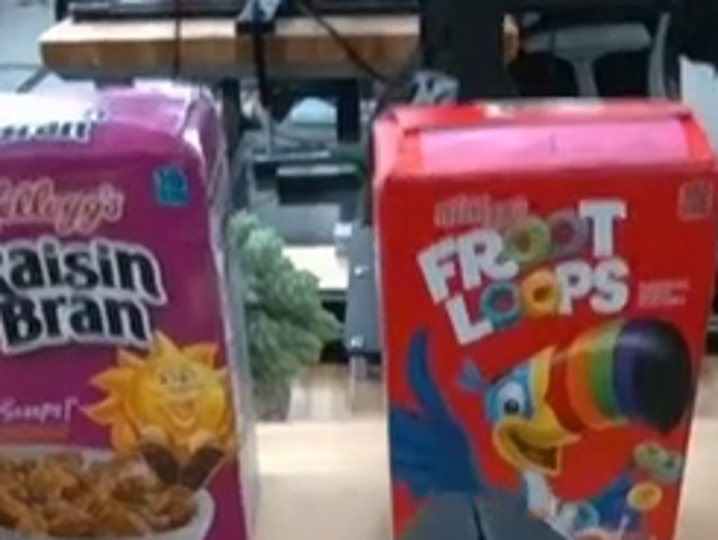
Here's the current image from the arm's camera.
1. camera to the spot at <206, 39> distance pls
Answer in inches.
63.1 inches
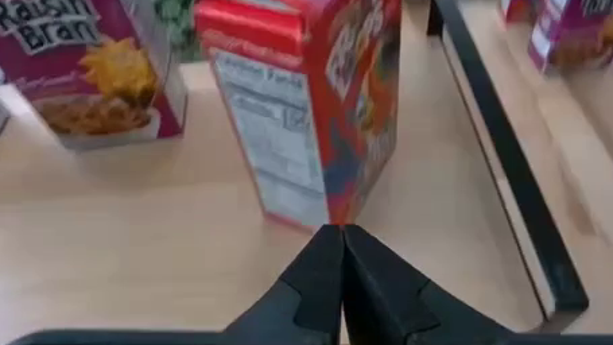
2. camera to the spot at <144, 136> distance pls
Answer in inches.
10.3 inches
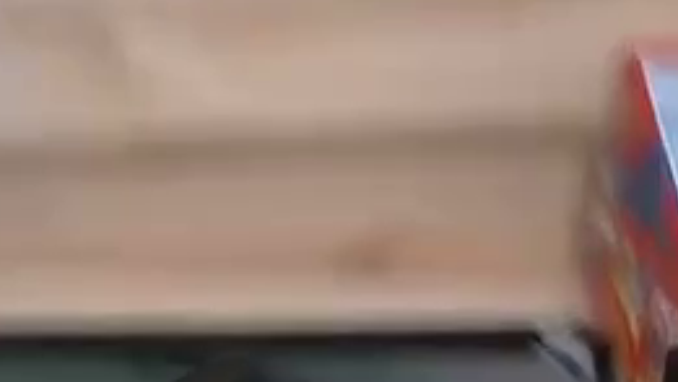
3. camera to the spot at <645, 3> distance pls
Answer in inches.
9.0 inches
